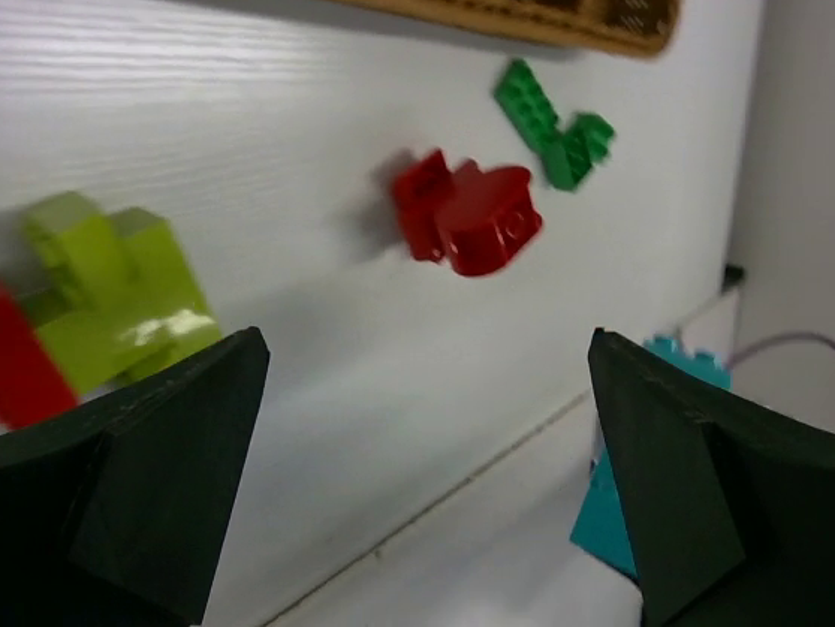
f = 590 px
jaw tip to the loose red lego near (469, 213) distance: 6.4 inches
